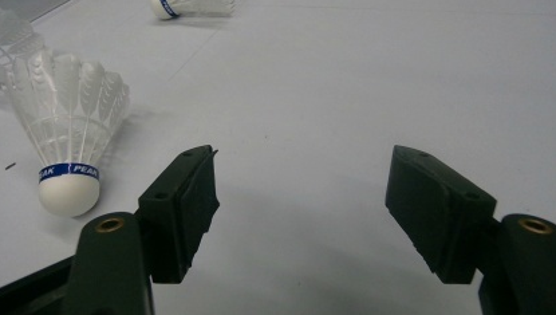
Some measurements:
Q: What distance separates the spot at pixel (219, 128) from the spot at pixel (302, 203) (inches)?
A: 3.0
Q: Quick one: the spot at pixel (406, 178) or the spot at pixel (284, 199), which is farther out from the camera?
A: spot at pixel (284, 199)
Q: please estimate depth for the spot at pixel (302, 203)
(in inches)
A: 5.6
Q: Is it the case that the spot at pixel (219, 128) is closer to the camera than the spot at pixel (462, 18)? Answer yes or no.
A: Yes
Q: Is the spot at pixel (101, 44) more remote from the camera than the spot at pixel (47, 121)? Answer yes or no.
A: Yes
